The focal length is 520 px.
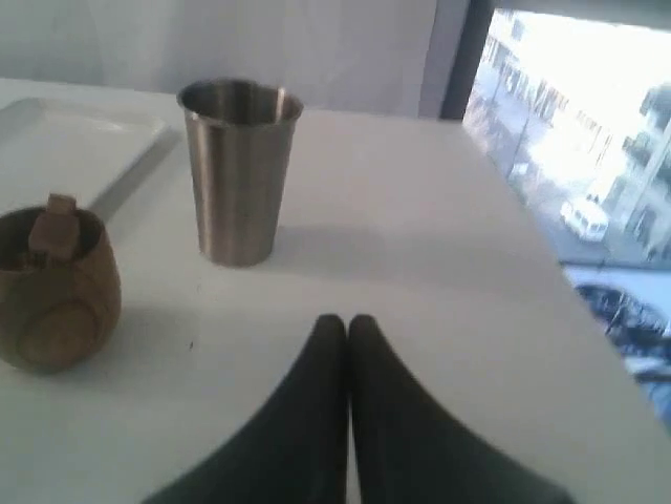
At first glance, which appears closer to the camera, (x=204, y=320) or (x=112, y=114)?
(x=204, y=320)

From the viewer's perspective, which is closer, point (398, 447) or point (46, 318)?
point (398, 447)

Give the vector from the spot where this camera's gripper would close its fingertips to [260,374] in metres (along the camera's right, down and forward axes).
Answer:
(-0.051, 0.063, 0.224)

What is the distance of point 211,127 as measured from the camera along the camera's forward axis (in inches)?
13.52

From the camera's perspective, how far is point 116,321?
0.341 metres

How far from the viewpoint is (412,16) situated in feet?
2.450

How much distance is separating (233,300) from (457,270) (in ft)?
0.710

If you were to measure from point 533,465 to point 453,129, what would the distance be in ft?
2.044

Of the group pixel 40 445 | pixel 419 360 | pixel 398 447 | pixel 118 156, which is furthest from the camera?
pixel 118 156

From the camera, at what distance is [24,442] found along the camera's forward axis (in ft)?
0.906

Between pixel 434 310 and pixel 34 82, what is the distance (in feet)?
1.977

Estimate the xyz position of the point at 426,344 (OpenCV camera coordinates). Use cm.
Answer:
(7.1, 8.9, 39.7)

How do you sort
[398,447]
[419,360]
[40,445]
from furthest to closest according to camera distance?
1. [419,360]
2. [40,445]
3. [398,447]

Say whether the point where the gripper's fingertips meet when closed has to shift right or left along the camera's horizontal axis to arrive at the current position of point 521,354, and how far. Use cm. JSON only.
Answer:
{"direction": "right", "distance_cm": 14.5}

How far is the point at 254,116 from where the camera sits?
0.417 meters

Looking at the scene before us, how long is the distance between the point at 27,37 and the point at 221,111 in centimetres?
47.2

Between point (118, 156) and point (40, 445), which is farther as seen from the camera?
point (118, 156)

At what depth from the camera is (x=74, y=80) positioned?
749 millimetres

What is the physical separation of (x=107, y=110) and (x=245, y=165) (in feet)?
1.155

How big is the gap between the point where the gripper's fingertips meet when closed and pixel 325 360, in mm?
28

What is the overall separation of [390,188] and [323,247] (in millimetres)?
169

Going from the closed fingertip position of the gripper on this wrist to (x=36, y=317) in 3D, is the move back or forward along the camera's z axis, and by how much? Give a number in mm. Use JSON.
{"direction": "forward", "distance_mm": 162}

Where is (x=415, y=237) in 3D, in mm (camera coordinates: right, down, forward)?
(83, 10, 529)

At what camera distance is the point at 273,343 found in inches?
14.52

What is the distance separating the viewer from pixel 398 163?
69.0 cm

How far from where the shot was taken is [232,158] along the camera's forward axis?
35.6 cm

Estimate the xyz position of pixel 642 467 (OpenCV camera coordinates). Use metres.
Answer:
(0.199, 0.154, 0.336)
